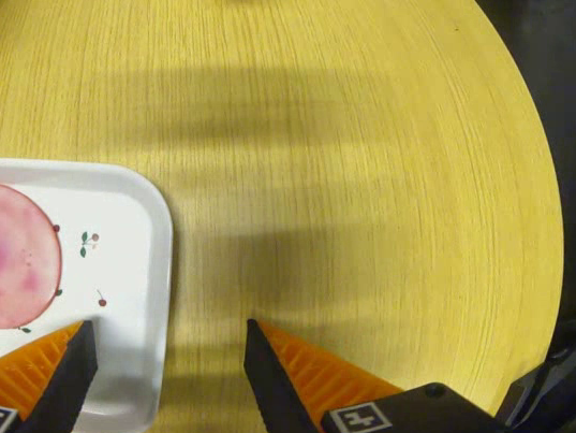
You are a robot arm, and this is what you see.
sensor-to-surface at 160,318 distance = 13.3 cm
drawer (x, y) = not in view
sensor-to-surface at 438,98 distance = 19.6 cm
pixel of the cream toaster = cream toaster not found
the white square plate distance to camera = 14.2 cm
